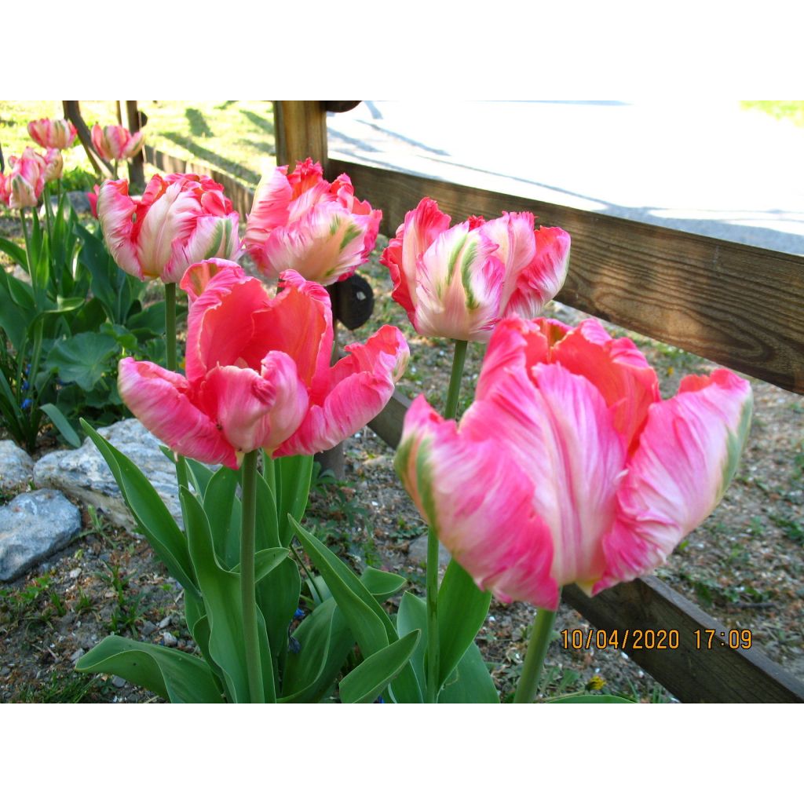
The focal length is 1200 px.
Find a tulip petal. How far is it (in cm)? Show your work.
Location: (677, 472)
Endpoints: (596, 593), (734, 374)
Size in the image = sqrt((734 - 596)^2 + (593 - 374)^2) = 259 px
Actual size ≈ 7.9 cm
Depth = focal length * actual size / size in the image = 1200 * 7.9 / 259 = 36.6 cm
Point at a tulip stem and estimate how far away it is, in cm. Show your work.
Location: (250, 577)
Endpoints: (247, 454), (253, 703)
Size in the image = sqrt((253 - 247)^2 + (703 - 454)^2) = 249 px
Actual size ≈ 10.0 cm
Depth = focal length * actual size / size in the image = 1200 * 10.0 / 249 = 48.2 cm
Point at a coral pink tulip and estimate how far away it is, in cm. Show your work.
Location: (572, 462)
Endpoints: (413, 498), (748, 421)
Size in the image = sqrt((748 - 413)^2 + (498 - 421)^2) = 344 px
Actual size ≈ 10.5 cm
Depth = focal length * actual size / size in the image = 1200 * 10.5 / 344 = 36.6 cm
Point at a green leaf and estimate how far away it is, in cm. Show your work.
Location: (223, 607)
Endpoints: (182, 488), (268, 702)
Size in the image = sqrt((268 - 182)^2 + (702 - 488)^2) = 231 px
Actual size ≈ 10.9 cm
Depth = focal length * actual size / size in the image = 1200 * 10.9 / 231 = 56.6 cm
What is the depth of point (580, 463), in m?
0.364
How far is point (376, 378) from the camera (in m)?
0.444
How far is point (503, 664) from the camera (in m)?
0.851
